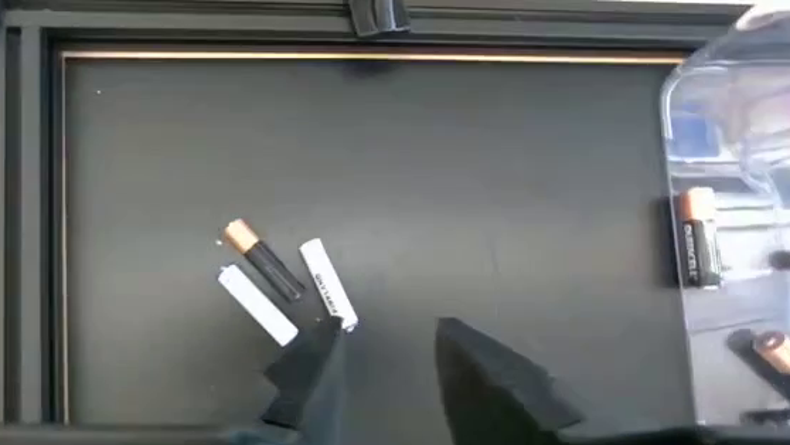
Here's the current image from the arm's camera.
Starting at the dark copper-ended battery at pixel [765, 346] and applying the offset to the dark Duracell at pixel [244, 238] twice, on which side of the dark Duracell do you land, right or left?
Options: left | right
left
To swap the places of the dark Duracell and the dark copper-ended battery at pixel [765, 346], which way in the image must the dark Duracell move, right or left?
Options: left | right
right
